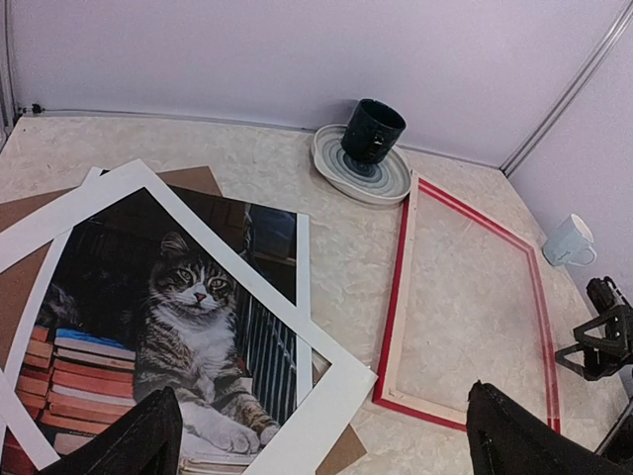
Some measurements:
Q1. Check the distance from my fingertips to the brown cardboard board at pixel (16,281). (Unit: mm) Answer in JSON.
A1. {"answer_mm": 351}

